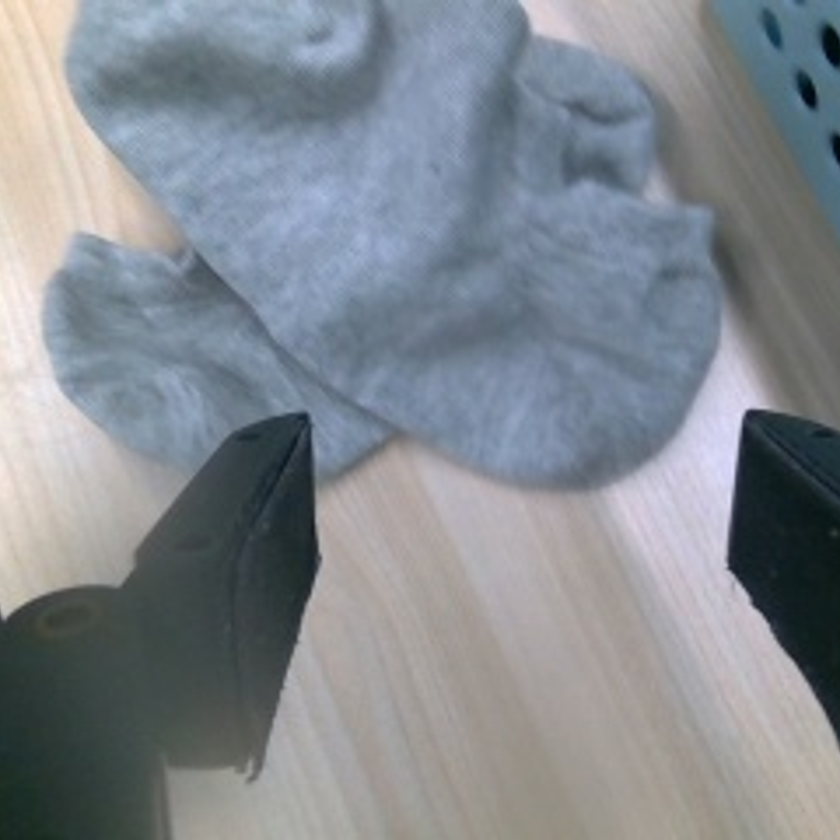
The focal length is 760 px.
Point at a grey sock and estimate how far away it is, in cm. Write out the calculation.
Position in the image: (470, 281)
Endpoints: (273, 333), (527, 53)
Apparent span = √((527 - 273)² + (333 - 53)²) = 378 px
Physical span ≈ 8.5 cm
Distance = focal length × physical span / apparent span = 760 × 8.5 / 378 = 17.1 cm
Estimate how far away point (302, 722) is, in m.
0.174
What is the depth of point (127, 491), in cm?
18.5
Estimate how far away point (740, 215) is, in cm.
17.6
